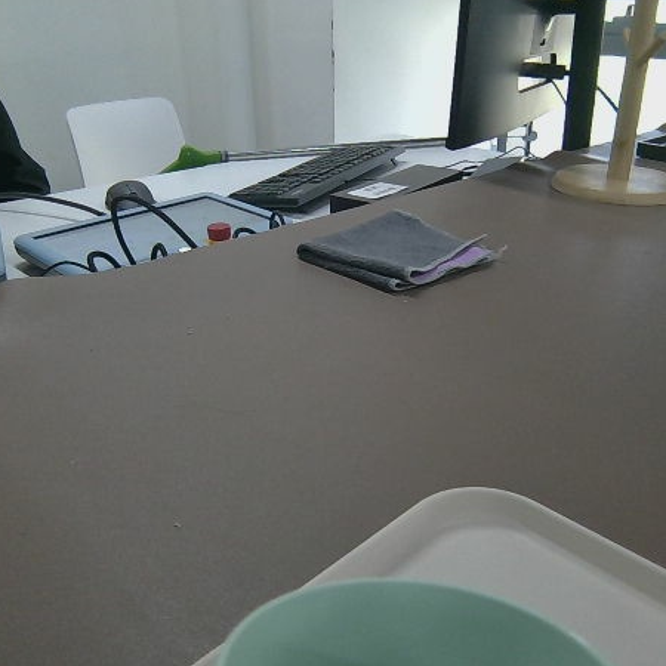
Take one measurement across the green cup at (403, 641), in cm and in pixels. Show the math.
Real size ≈ 8.6 cm
Edge pixels: (227, 641), (580, 641)
Size in the image = 580 - 227 = 353 px
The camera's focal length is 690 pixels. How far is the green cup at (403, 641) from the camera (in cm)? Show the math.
Depth = focal length · real size / size in the image = 690 · 8.6 / 353 = 16.8 cm
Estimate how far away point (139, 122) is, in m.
1.992
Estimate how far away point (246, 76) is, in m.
2.434
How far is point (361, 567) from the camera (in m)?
0.255
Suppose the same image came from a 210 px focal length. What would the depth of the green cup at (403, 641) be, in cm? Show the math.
Depth = focal length · real size / size in the image = 210 · 8.6 / 353 = 5.1 cm
